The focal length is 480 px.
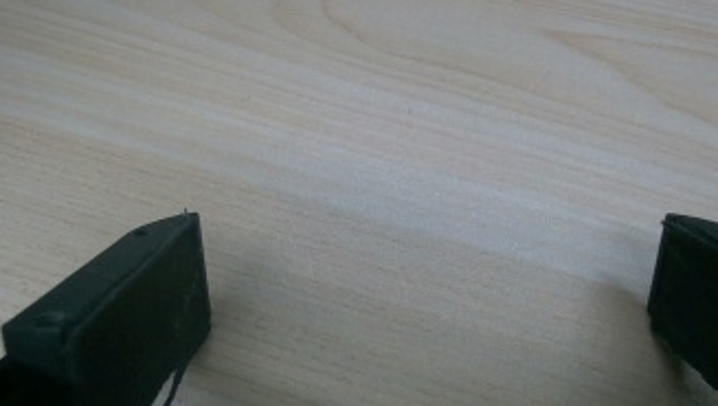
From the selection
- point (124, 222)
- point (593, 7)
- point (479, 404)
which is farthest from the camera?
point (593, 7)

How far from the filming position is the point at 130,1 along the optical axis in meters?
0.148

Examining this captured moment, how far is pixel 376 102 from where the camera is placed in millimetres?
126

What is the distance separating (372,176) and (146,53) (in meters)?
0.076

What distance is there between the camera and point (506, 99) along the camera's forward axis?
124 millimetres

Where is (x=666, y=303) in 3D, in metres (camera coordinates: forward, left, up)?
(0.079, -0.053, -0.017)

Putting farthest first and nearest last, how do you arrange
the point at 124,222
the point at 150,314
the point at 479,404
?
the point at 124,222
the point at 479,404
the point at 150,314

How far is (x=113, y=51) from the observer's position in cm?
13.9

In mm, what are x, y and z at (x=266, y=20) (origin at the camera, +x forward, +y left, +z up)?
(141, 27, 54)

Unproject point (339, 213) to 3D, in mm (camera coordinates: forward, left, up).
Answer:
(112, 4, -3)

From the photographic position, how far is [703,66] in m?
0.125

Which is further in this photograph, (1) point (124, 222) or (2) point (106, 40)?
(2) point (106, 40)

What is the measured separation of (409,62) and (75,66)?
93mm

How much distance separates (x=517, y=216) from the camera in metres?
0.109

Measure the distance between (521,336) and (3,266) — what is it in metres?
0.114

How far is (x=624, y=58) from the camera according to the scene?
128 millimetres

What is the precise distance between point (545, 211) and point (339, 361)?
0.057m

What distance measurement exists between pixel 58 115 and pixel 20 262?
4.1 cm

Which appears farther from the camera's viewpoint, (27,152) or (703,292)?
(27,152)

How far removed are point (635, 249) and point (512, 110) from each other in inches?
1.77

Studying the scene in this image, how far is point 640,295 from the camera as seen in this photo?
9.9 cm

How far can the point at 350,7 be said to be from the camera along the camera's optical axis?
14.2 centimetres

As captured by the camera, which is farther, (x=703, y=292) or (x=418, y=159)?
(x=418, y=159)
